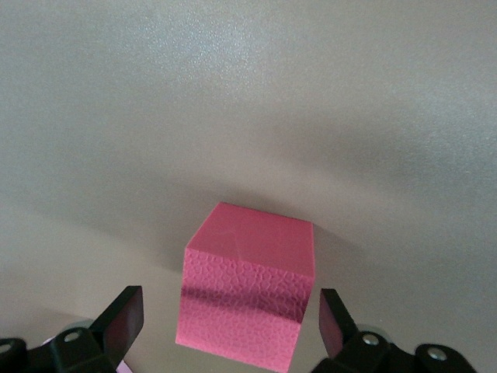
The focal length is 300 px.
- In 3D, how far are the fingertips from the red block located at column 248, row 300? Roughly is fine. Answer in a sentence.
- Right now, the red block located at column 248, row 300 is 1 in from the gripper tips.
